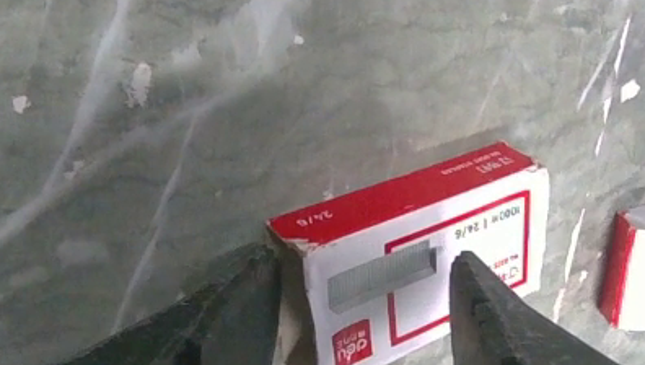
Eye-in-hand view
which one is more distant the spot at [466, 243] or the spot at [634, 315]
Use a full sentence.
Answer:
From the camera's viewpoint, the farther of the spot at [466, 243] and the spot at [634, 315] is the spot at [634, 315].
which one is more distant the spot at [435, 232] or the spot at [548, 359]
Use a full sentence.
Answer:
From the camera's viewpoint, the farther of the spot at [435, 232] and the spot at [548, 359] is the spot at [435, 232].
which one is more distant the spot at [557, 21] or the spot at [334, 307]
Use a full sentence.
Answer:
From the camera's viewpoint, the farther of the spot at [557, 21] and the spot at [334, 307] is the spot at [557, 21].
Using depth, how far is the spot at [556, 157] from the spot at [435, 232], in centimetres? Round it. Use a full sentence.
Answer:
Going straight from the spot at [556, 157] to the spot at [435, 232] covers 6 centimetres.
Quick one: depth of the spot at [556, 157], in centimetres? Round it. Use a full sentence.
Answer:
The depth at the spot at [556, 157] is 19 centimetres.
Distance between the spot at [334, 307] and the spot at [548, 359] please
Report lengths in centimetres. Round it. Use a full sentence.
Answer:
The spot at [334, 307] and the spot at [548, 359] sit about 7 centimetres from each other.
